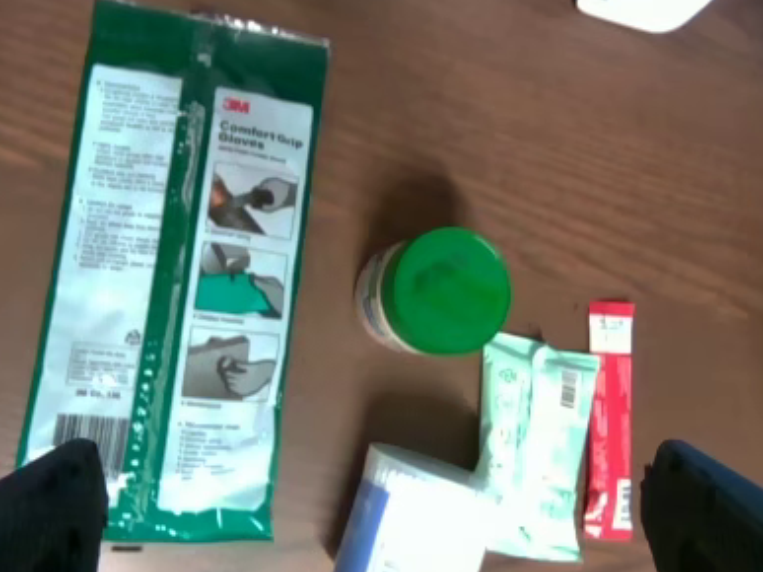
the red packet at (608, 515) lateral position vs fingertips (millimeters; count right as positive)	155
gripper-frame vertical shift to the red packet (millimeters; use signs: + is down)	271
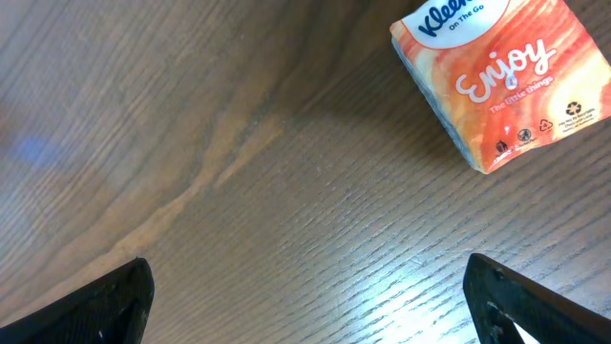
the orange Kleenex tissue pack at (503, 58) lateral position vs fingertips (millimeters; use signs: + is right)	72
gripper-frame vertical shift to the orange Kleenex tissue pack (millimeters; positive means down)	-62
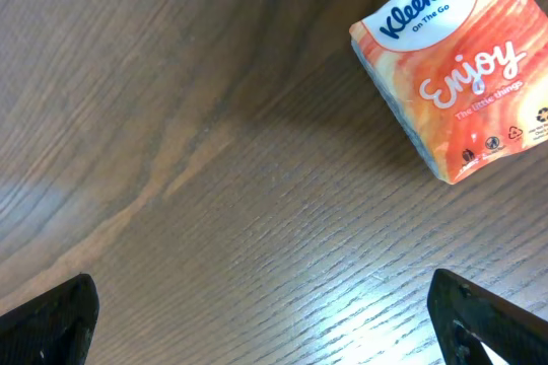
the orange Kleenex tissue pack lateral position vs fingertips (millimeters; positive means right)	73
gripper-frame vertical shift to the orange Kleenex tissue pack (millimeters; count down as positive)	-61
